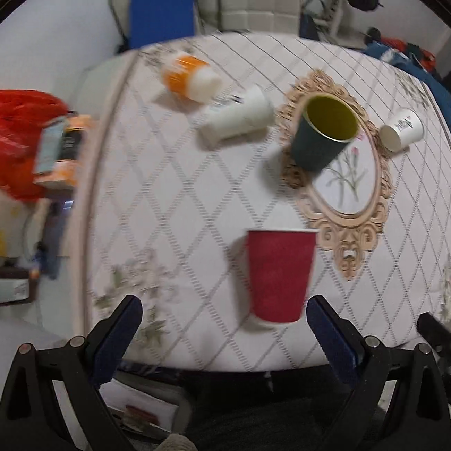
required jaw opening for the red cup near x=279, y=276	70 mm
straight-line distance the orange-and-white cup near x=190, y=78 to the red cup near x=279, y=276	309 mm
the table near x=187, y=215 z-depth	299 mm
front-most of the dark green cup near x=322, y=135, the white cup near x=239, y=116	The dark green cup
